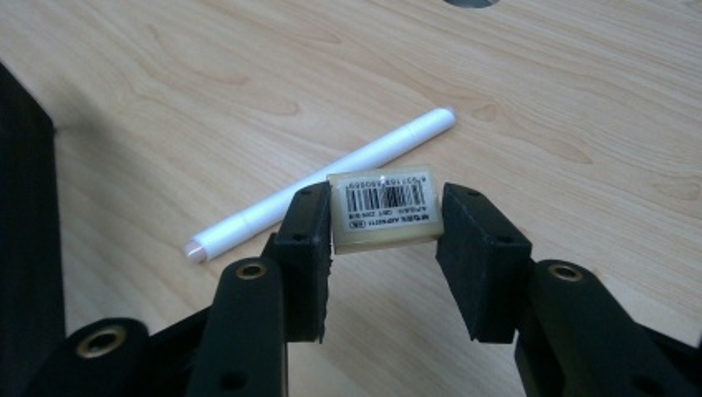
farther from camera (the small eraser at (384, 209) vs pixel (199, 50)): pixel (199, 50)
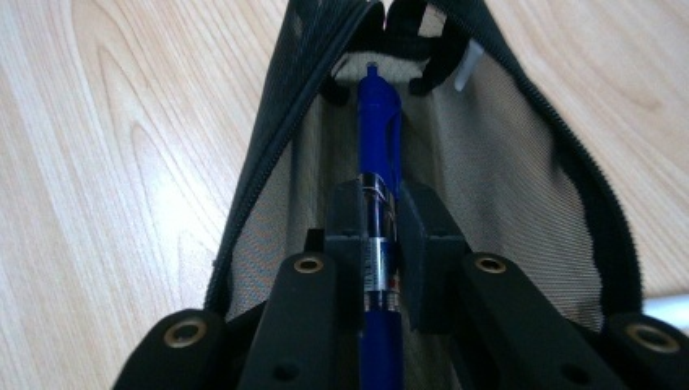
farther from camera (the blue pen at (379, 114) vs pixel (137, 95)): pixel (137, 95)
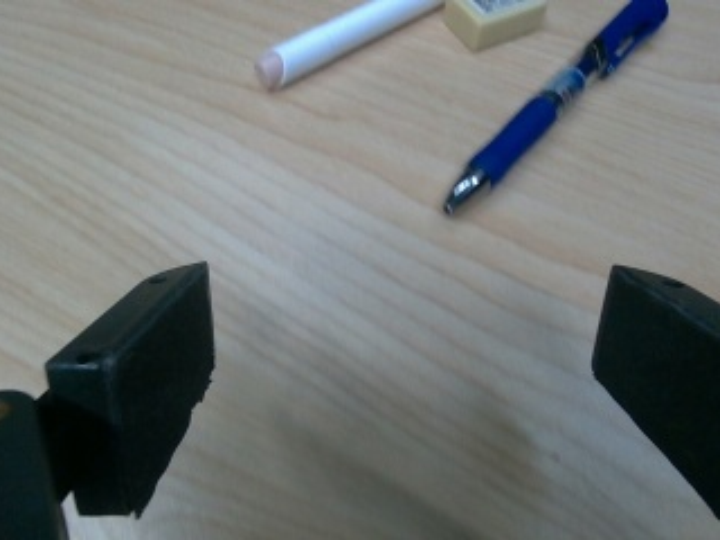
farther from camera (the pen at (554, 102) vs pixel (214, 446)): the pen at (554, 102)
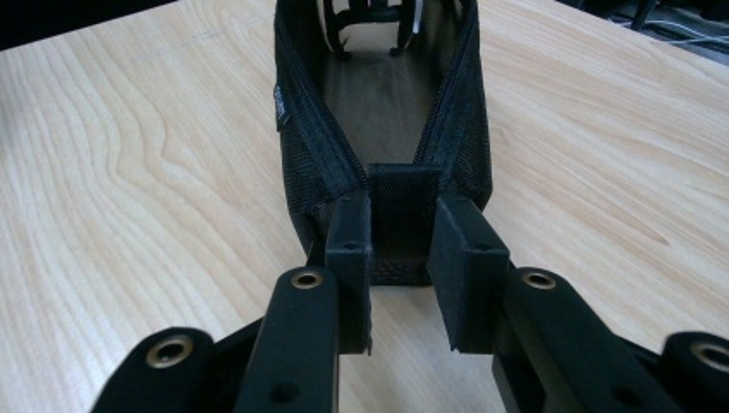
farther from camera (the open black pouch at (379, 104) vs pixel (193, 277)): the open black pouch at (379, 104)
